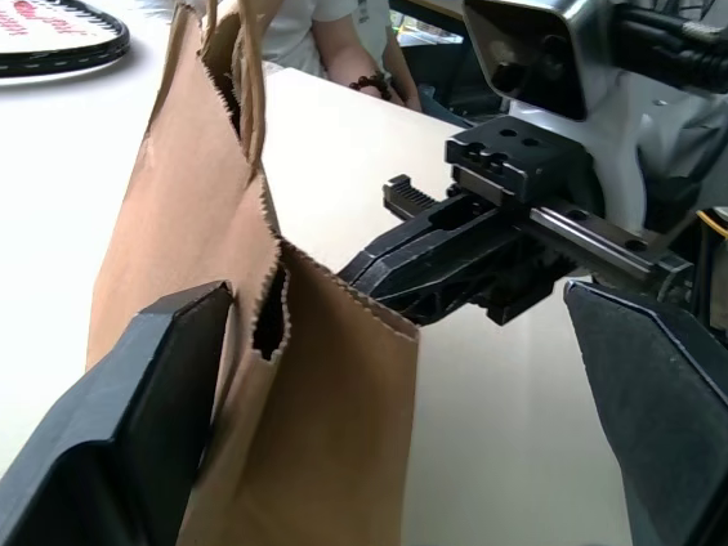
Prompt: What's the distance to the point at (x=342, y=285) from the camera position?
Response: approx. 4in

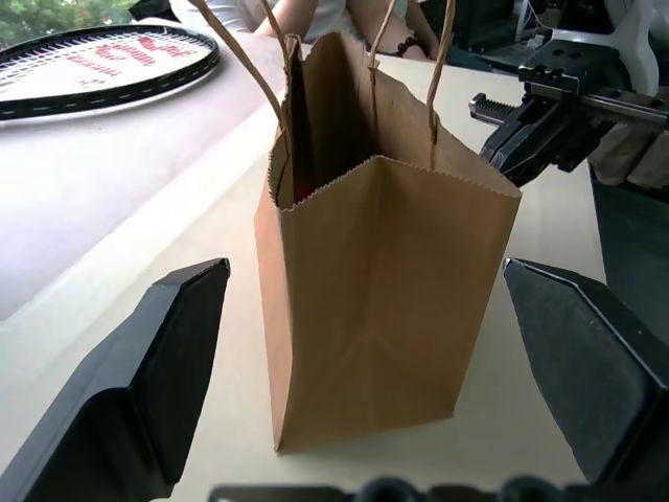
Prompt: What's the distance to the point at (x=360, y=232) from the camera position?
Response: approx. 6in

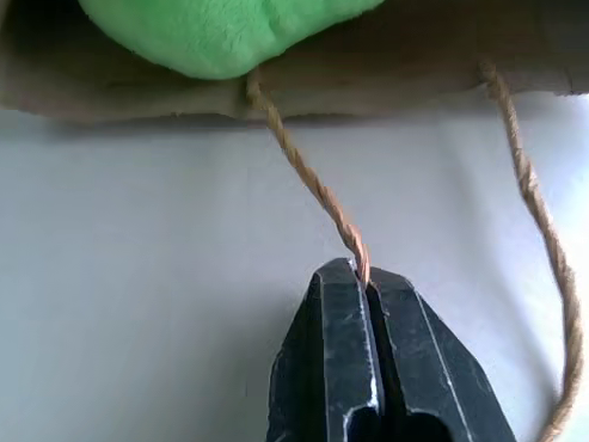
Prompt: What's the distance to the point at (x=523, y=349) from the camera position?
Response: approx. 4in

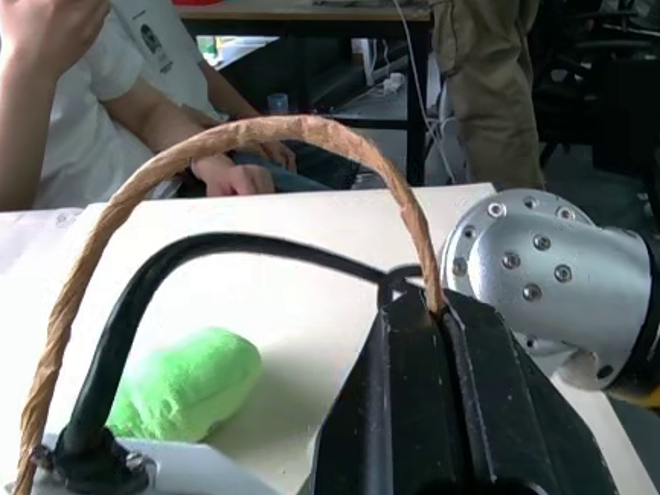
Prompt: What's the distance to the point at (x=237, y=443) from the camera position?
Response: approx. 12in

